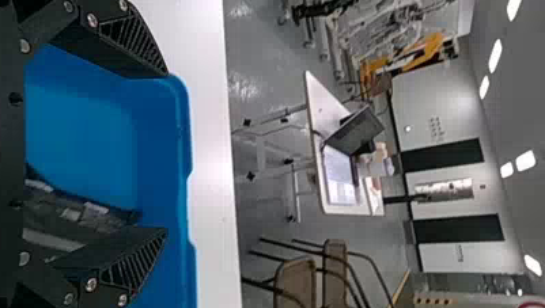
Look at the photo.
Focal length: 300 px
How far back from the lens is the package @ <89, 213>? Answer in a sentence. -> That's 0.28 meters.
Find the distance between point <324, 286> and the package @ <89, 213>. Tell me briefly. -> Close to 1.59 meters.
point <432, 113> further from lens than point <212, 250>
(Y/N) -> Y
Guess how far point <275, 109> is from the lens. Tell me briefly. -> Maybe 2.54 meters.
When you look at this picture and think about how far things are from the camera, which would you say is nearer, point <502, 182> or point <84, 200>? Answer in a sentence. -> It's point <84, 200>.
Measured from the camera, is point <324, 286> farther than point <291, 65>? (Y/N) -> N
Length of the straight line joining point <212, 250> and point <502, 182>? Tell me briefly. -> Somewhere around 8.14 meters.
